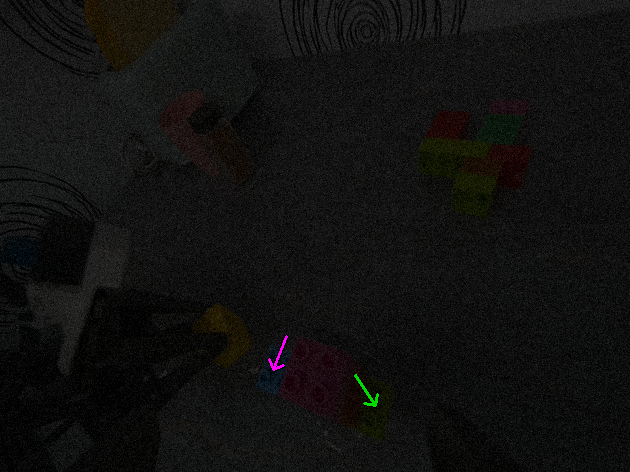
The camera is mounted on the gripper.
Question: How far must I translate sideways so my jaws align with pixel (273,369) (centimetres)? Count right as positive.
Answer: -1.6

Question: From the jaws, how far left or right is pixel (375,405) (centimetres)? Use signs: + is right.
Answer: +5.2

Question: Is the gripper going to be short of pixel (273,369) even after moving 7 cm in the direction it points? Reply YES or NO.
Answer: YES

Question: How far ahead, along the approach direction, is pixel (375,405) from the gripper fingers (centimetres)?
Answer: 6.7

